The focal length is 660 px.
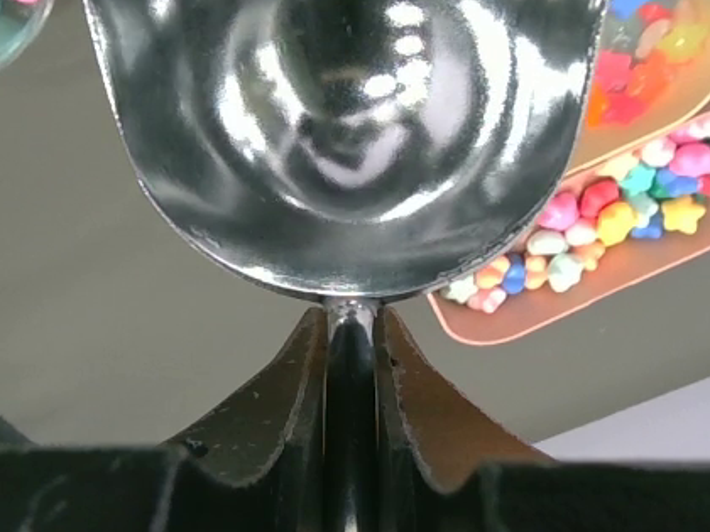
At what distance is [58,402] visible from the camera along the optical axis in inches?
15.87

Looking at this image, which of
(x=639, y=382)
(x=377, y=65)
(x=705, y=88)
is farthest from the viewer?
(x=639, y=382)

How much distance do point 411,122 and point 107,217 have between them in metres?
0.254

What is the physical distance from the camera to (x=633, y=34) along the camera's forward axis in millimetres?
297

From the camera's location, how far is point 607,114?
1.034ft

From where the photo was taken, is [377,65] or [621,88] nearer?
[377,65]

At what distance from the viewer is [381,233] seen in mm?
115

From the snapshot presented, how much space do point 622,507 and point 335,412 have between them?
78mm

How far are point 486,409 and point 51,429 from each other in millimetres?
304

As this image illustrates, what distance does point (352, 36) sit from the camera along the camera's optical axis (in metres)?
0.099

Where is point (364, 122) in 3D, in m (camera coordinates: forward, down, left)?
(0.106, -0.023, -0.002)

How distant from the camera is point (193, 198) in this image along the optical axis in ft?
0.357

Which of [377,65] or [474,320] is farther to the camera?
[474,320]

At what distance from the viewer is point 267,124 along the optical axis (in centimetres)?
10.6

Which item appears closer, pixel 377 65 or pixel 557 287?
pixel 377 65

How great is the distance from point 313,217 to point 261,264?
0.012 meters

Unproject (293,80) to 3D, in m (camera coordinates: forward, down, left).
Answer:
(0.103, -0.029, 0.010)

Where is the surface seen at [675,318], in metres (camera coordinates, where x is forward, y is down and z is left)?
(0.489, 0.039, -0.239)

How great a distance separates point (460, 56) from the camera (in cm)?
9.9

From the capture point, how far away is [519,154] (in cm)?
10.5

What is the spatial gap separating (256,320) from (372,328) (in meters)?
0.279

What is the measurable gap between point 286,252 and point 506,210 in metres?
0.037

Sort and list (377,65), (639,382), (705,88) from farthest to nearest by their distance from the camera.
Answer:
(639,382) → (705,88) → (377,65)
